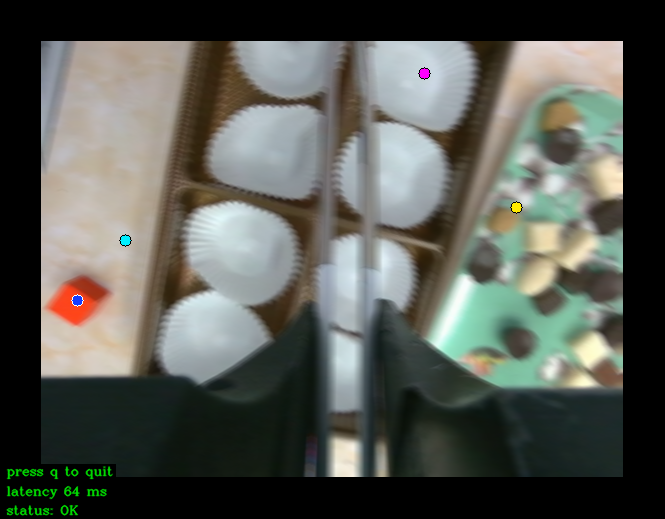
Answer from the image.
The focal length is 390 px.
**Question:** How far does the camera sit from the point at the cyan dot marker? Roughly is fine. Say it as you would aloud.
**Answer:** Thirty-one centimetres.

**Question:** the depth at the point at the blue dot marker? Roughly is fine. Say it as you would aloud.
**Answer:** Thirty centimetres.

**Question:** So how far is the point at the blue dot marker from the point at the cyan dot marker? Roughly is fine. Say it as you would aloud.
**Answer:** Five centimetres.

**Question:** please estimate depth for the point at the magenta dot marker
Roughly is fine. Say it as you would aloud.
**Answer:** Twenty-nine centimetres.

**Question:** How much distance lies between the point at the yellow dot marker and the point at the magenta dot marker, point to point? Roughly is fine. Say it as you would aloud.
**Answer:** Thirteen centimetres.

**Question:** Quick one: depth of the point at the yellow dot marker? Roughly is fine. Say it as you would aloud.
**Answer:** Thirty-three centimetres.

